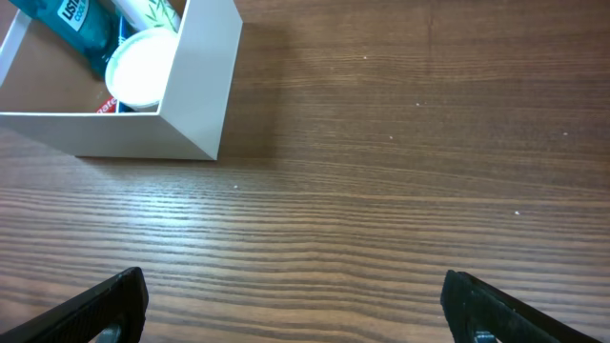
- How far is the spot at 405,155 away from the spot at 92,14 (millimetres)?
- 354 millimetres
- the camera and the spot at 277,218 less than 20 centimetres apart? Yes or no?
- no
